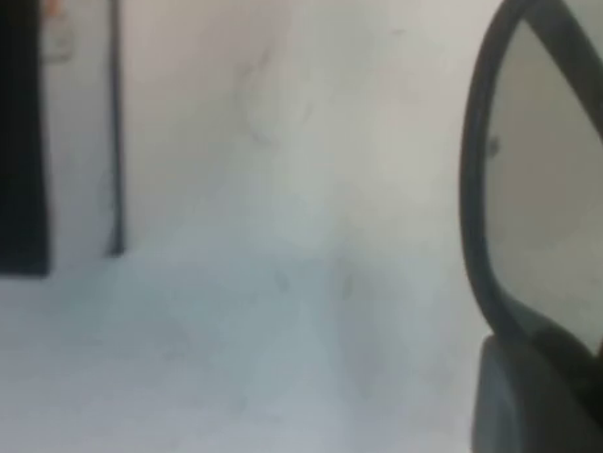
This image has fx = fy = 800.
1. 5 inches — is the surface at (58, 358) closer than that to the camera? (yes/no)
No
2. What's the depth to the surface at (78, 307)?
261 millimeters
